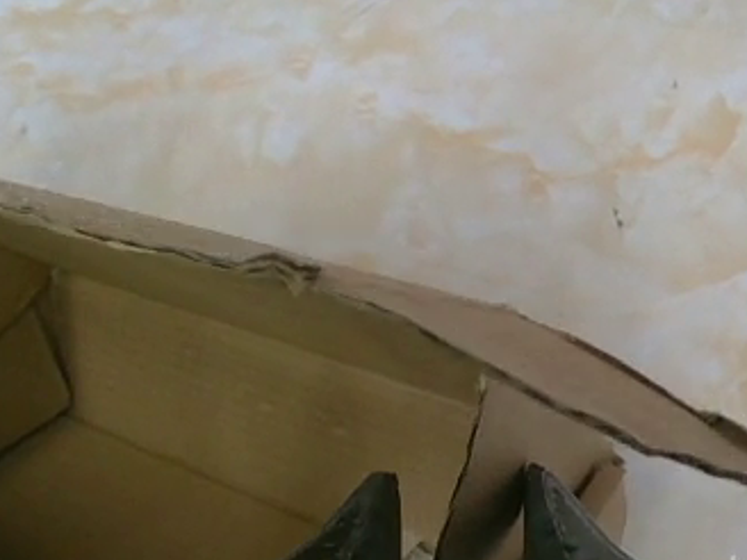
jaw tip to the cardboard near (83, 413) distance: 16.8 centimetres.
